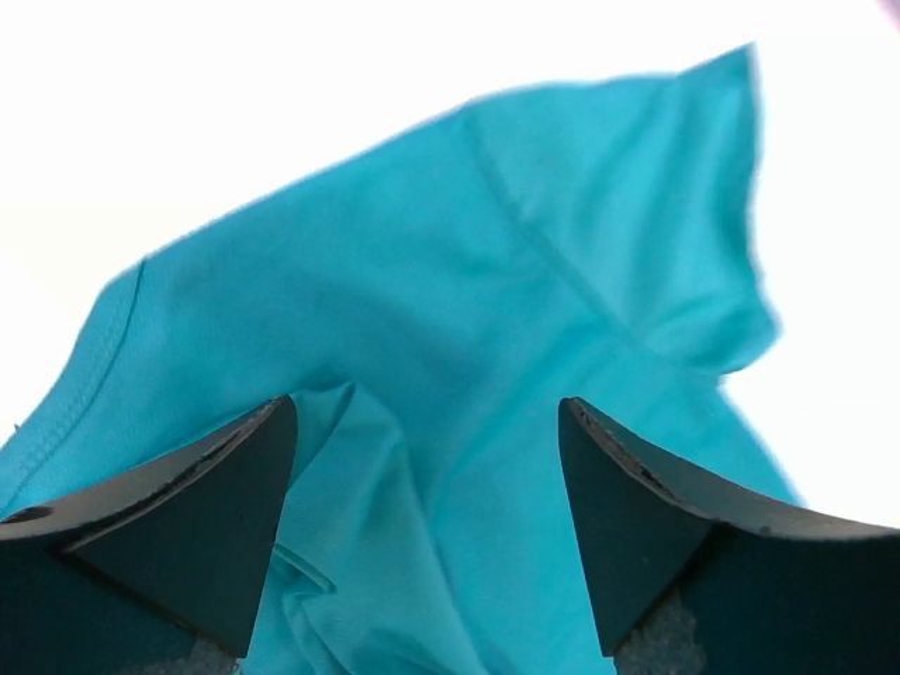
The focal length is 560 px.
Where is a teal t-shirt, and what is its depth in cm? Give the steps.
Location: (536, 249)
Endpoints: (30, 418), (760, 353)
Apparent size = √((760 - 30)² + (418 - 353)²) = 733 px
True size ≈ 31.3 cm
Depth = focal length × true size / apparent size = 560 × 31.3 / 733 = 23.9 cm
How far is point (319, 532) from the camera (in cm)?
21.1
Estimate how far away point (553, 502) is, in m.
0.251
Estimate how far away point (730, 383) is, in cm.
27.7
